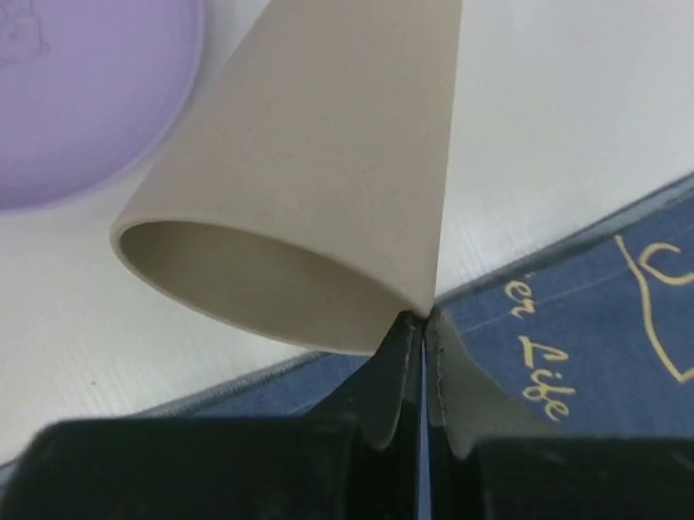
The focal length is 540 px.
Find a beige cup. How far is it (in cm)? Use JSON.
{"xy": [283, 218], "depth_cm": 11.4}
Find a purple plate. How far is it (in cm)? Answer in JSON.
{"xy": [90, 11], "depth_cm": 28.1}
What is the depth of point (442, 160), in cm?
15.8
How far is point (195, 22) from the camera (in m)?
0.286
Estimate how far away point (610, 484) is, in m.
0.031
